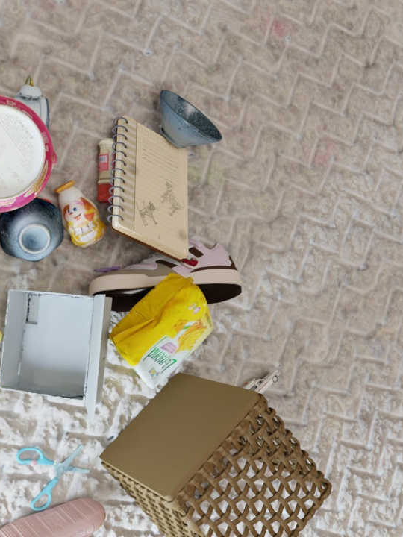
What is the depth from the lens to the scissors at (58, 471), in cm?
114.2
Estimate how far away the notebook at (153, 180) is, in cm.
115.4
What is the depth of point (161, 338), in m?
1.08
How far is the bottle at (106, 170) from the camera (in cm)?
117.3
